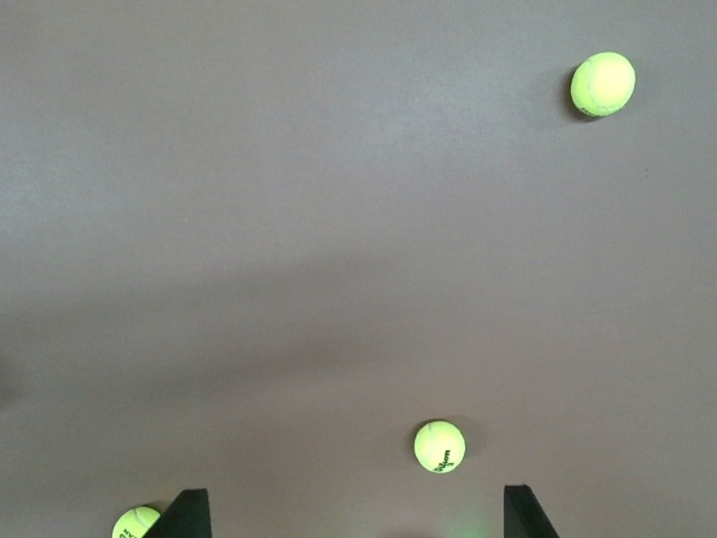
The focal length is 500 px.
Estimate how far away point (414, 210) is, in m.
0.621
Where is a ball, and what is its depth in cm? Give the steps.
Pixel: (603, 78)
Opposite edges: (571, 84), (634, 84)
Span in the image = 634 - 571 = 63 px
True span ≈ 6.7 cm
Distance = focal length * true span / span in the image = 500 * 6.7 / 63 = 53.2 cm
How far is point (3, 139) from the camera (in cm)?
58.8
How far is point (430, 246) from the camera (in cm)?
63.5
